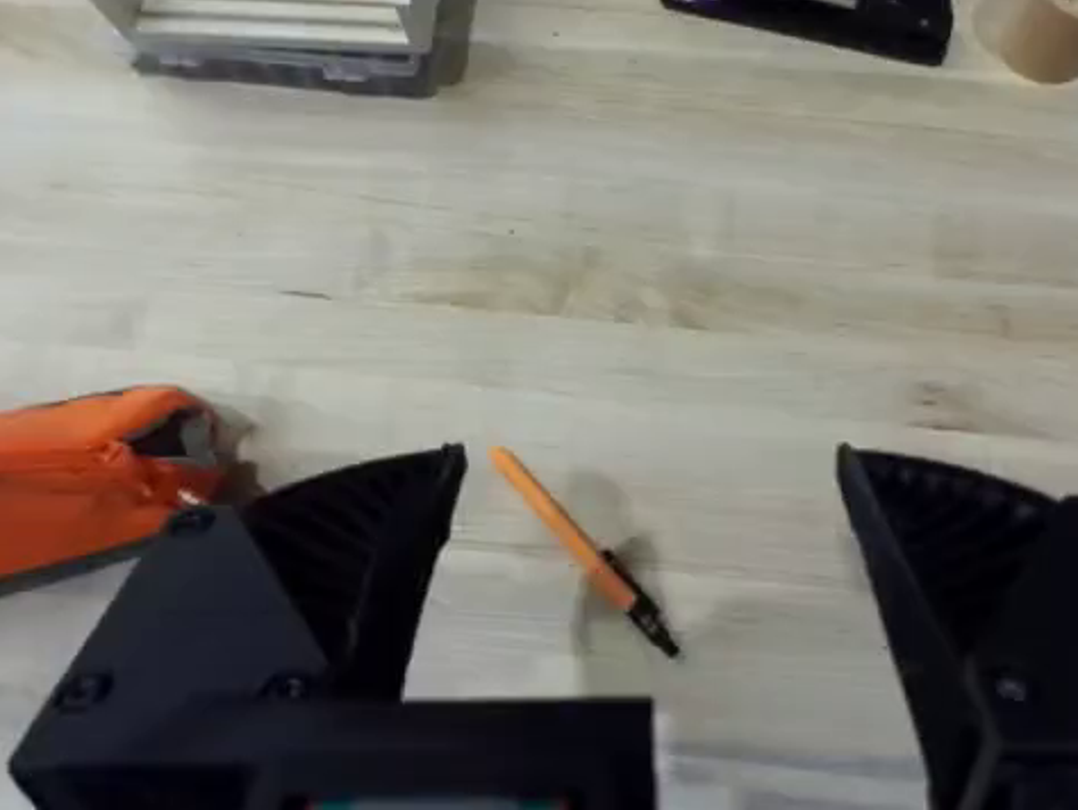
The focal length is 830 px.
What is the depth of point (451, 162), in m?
0.512
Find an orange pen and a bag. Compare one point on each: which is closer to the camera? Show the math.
Orange pen: at (615, 583), depth ≈ 42.9 cm
Bag: at (48, 483), depth ≈ 38.8 cm
Depths: 38.8 < 42.9
Closer to the camera: bag
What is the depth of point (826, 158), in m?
0.508
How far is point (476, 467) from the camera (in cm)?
45.6
